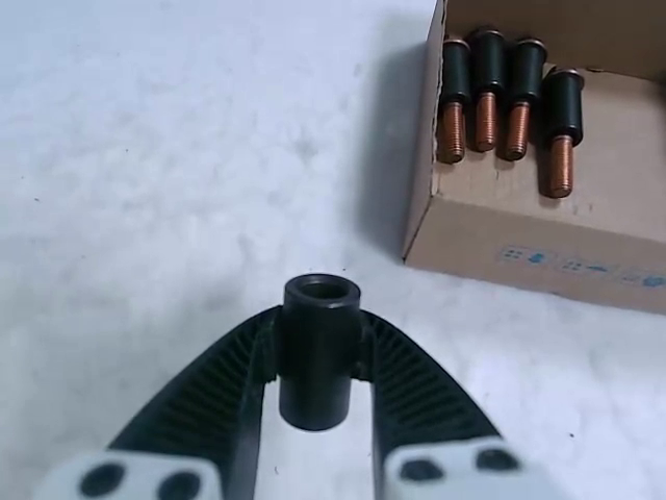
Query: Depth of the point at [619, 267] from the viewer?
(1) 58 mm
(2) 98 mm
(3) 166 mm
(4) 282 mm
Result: (3) 166 mm
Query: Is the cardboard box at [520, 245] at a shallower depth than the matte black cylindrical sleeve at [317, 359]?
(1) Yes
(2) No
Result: (2) No
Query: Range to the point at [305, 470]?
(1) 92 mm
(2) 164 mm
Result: (2) 164 mm
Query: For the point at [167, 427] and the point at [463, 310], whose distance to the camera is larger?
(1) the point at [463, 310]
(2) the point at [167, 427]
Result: (1) the point at [463, 310]
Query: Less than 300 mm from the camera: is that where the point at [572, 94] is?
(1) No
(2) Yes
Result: (2) Yes
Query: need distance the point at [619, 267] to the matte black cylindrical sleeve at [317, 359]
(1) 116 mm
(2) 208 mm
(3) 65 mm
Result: (1) 116 mm
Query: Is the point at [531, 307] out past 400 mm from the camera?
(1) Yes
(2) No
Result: (2) No
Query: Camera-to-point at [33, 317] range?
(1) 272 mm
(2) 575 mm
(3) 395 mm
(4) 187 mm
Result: (4) 187 mm
